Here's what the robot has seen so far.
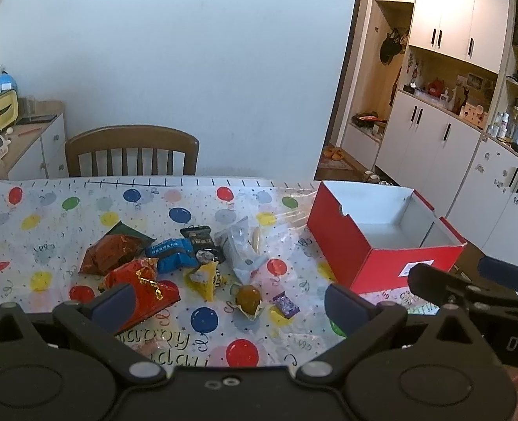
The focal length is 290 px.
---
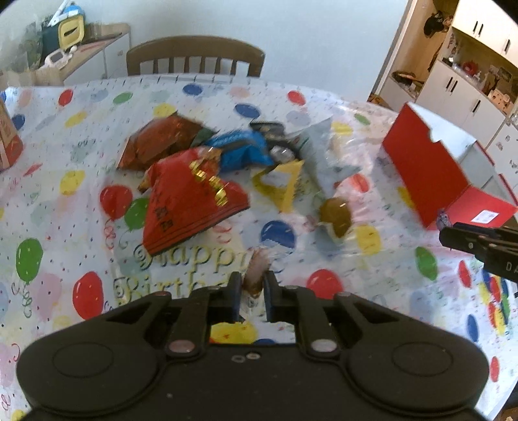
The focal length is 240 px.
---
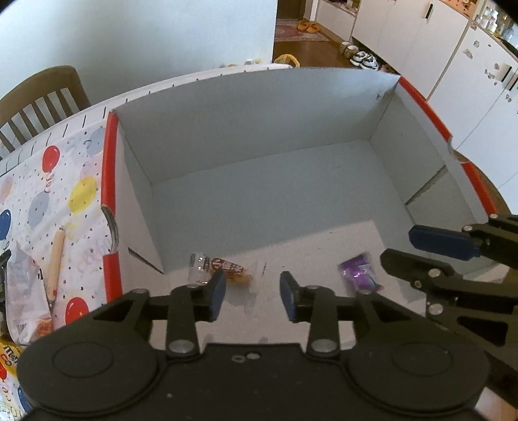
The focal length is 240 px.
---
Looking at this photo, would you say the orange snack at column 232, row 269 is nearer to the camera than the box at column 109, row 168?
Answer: nope
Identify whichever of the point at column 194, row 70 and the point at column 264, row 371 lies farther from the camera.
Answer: the point at column 194, row 70
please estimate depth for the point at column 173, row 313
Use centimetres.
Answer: ~7.7 cm
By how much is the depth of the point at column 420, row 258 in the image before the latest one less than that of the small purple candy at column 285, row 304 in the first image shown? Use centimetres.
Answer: 15.9 cm
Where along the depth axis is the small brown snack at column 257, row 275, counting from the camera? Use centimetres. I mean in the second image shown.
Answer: ~12.6 cm
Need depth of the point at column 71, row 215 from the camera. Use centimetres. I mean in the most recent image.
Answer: ~22.2 cm
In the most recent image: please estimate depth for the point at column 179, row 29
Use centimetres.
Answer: ~69.0 cm
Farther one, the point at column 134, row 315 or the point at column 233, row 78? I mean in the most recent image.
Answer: the point at column 233, row 78
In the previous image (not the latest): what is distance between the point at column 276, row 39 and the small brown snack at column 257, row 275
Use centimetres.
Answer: ~115.3 cm
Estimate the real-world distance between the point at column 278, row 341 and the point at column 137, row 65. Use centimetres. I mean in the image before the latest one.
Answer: ~82.1 cm
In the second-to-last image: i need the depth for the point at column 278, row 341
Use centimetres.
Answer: ~19.0 cm
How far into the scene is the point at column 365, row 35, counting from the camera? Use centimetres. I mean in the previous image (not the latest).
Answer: ~84.1 cm
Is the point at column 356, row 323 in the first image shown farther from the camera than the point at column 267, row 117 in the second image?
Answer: nope
